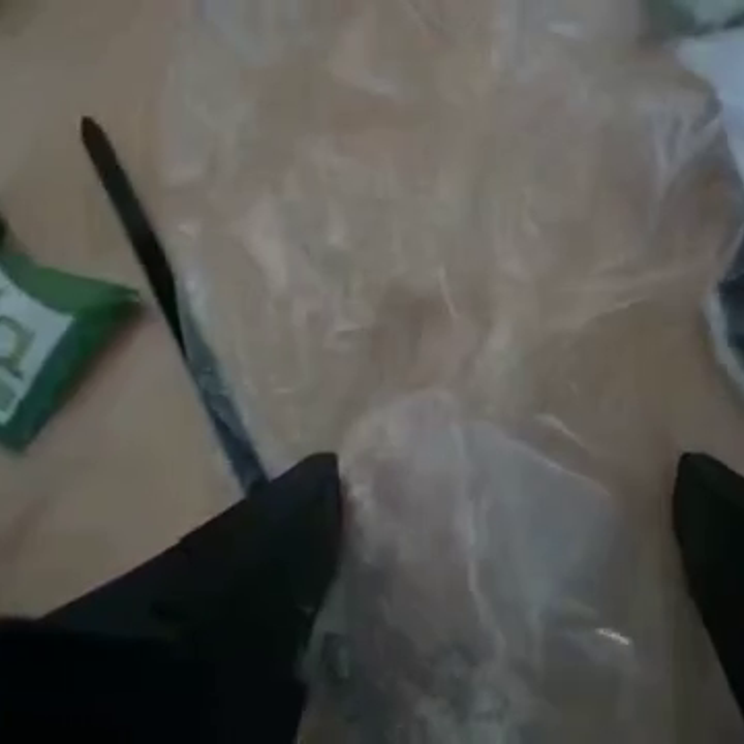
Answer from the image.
Input: With pixel x growing to the right, is the thin black utensil located at [172, 311]'s x-coordinate smaller or larger than the gripper's in the camera image?
Output: Smaller.
Input: Suppose the image is mirrored so that its left and right trade places. Is the thin black utensil located at [172, 311] then on the left or right side?
Output: Right.
